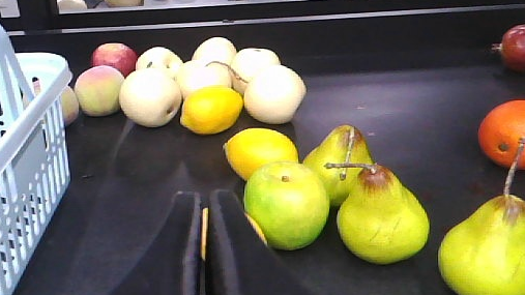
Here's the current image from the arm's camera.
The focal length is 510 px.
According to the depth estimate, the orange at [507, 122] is 0.564 m from the camera.
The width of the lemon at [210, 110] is 0.079 m.
